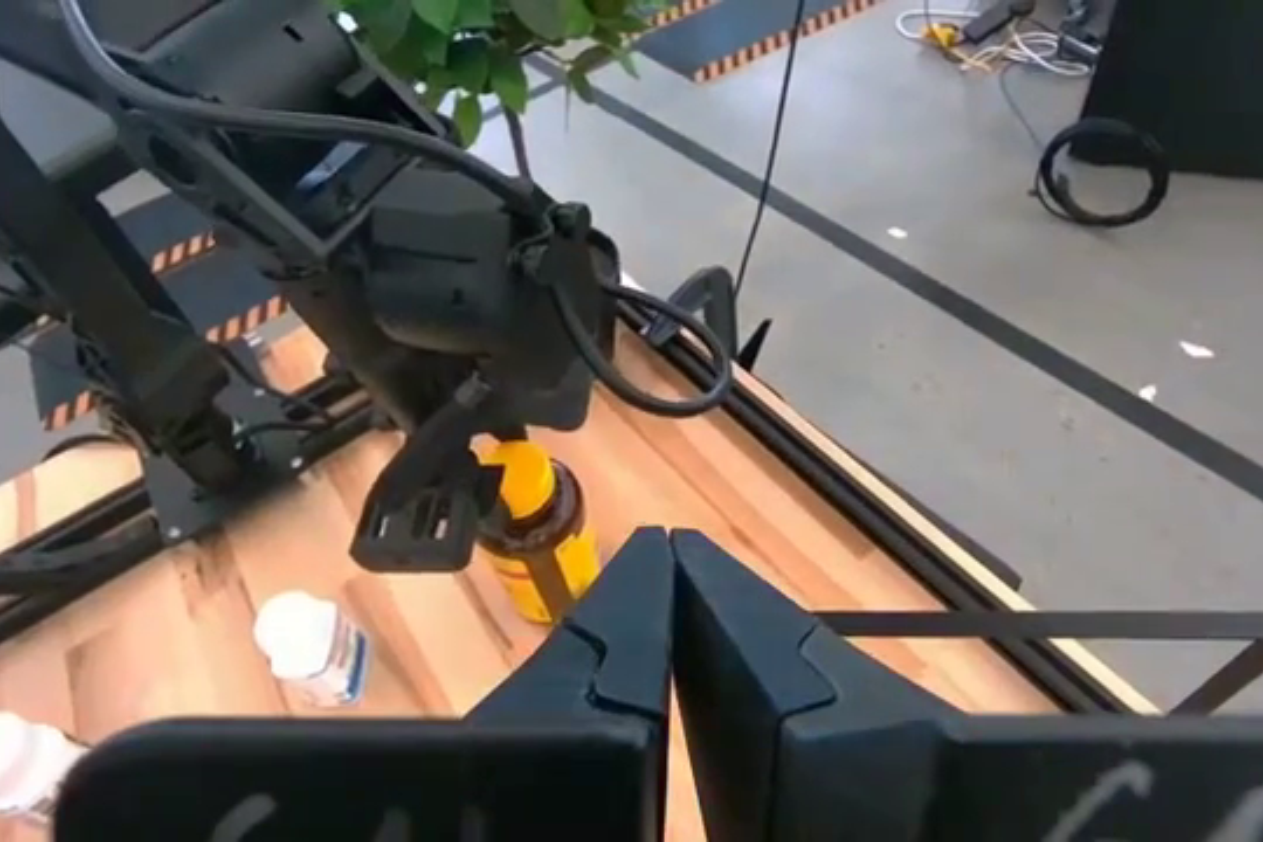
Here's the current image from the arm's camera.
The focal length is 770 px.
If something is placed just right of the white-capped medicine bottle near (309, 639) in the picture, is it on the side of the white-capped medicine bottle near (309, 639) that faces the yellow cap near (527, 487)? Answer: Yes.
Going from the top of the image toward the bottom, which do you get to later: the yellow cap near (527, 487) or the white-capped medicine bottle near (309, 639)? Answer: The white-capped medicine bottle.
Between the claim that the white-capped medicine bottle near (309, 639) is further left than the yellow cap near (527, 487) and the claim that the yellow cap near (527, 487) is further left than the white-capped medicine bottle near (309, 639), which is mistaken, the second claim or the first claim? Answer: The second claim.
